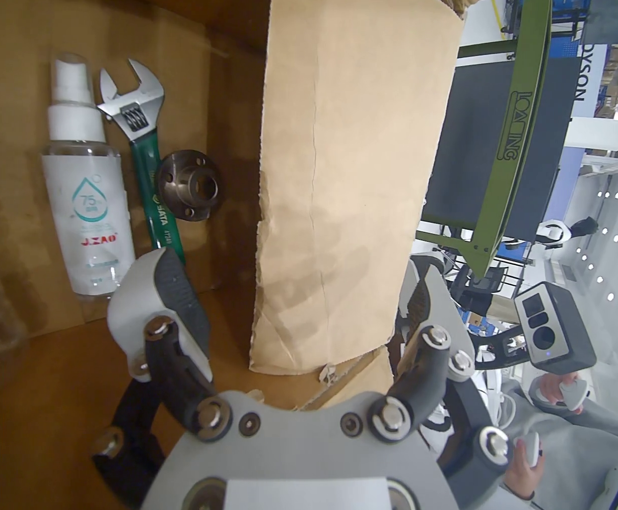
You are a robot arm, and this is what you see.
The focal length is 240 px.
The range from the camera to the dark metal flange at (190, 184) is 180mm.
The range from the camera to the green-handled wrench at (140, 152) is 162mm.
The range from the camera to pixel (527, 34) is 494mm.
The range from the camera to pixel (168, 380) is 64mm.
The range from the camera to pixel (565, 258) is 4656mm.
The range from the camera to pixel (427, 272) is 115mm.
